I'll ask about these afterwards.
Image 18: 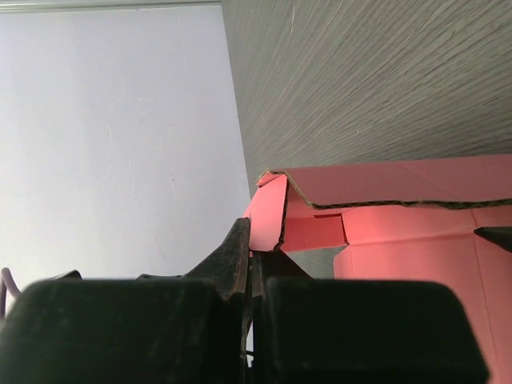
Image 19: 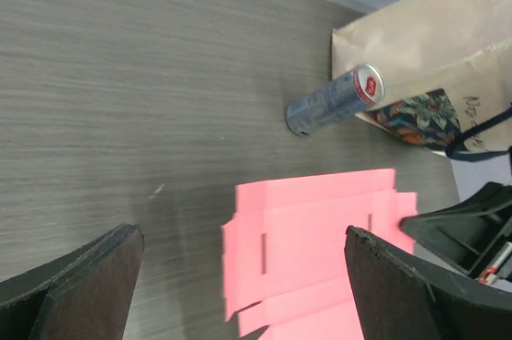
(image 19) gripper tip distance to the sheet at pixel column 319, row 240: 18.3 centimetres
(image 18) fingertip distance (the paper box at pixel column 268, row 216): 3.1 centimetres
